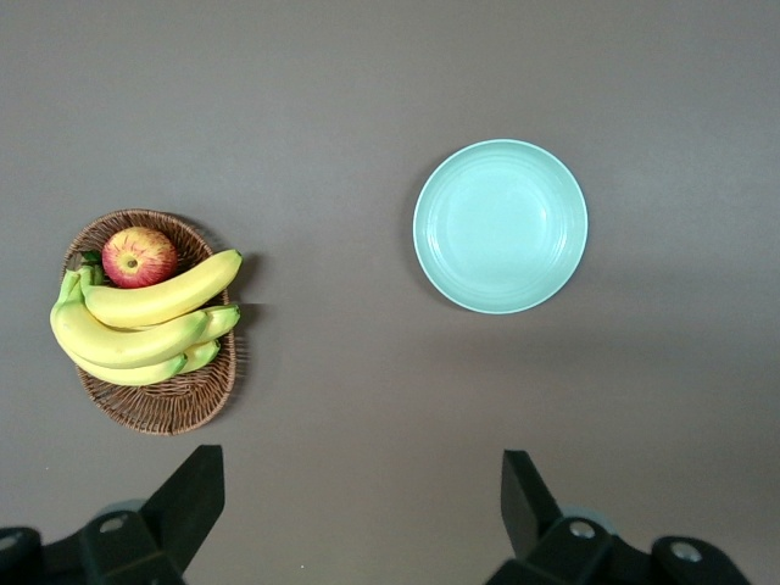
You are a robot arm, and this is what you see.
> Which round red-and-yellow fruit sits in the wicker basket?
An apple
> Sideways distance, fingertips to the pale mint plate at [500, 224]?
136 millimeters to the right.
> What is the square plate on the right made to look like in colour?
The plate is round, and turquoise
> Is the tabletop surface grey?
Yes, the surface is grey.
